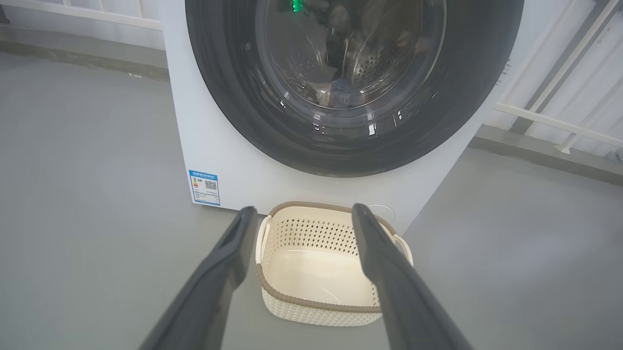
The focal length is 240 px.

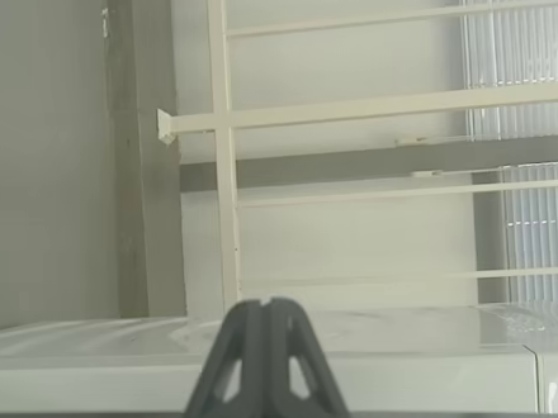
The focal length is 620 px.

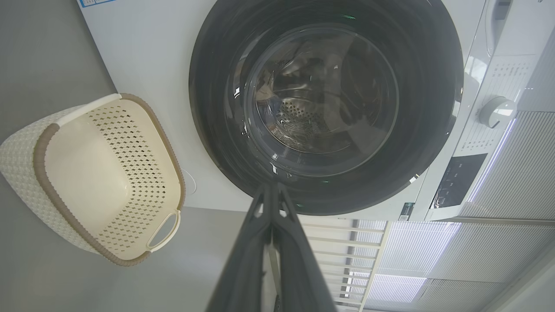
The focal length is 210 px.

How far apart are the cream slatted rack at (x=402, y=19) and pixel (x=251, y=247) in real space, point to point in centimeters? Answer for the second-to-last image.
About 63.4 centimeters.

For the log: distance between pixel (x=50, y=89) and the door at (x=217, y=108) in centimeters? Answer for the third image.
About 30.2 centimeters.

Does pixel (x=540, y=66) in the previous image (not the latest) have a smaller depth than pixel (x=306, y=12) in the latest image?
Nope.

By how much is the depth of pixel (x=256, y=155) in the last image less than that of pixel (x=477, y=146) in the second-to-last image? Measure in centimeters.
91.5 centimeters.

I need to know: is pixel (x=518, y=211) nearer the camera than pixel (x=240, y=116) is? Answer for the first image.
Nope.

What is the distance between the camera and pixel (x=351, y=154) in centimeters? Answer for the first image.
About 47.8 centimeters.

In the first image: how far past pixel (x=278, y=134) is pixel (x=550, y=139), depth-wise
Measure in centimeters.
About 107.6 centimeters.

